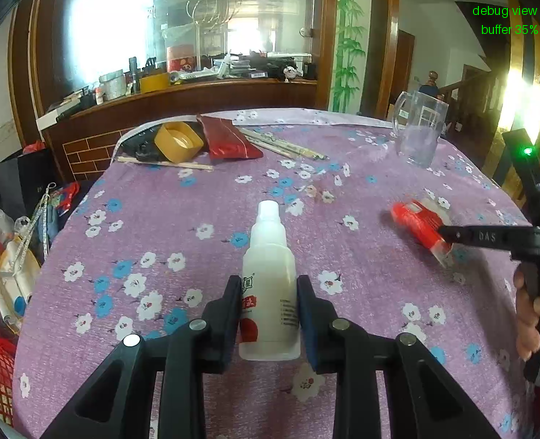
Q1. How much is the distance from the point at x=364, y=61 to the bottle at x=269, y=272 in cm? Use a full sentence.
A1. Measured in 3D, the distance from the point at x=364, y=61 to the bottle at x=269, y=272 is 100.0 centimeters.

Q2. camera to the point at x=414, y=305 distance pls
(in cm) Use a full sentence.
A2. The camera's distance to the point at x=414, y=305 comes out to 15.6 centimeters.

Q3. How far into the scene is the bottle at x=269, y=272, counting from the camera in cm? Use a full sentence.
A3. The bottle at x=269, y=272 lies at roughly 10.9 centimeters from the camera.

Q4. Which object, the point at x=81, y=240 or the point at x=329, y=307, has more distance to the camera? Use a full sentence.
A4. Of the point at x=81, y=240 and the point at x=329, y=307, the one with the larger depth is the point at x=81, y=240.

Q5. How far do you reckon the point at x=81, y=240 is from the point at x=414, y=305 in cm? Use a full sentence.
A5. Going straight from the point at x=81, y=240 to the point at x=414, y=305 covers 35.3 centimeters.

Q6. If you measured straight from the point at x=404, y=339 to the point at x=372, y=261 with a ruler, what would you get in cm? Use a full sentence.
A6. Going straight from the point at x=404, y=339 to the point at x=372, y=261 covers 14.0 centimeters.

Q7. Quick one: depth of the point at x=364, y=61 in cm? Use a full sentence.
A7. The z-distance from the camera to the point at x=364, y=61 is 70.6 centimeters.

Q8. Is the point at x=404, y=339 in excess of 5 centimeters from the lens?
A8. yes

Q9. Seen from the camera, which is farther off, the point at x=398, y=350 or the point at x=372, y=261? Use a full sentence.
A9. For the point at x=398, y=350 versus the point at x=372, y=261, the deeper object is the point at x=372, y=261.

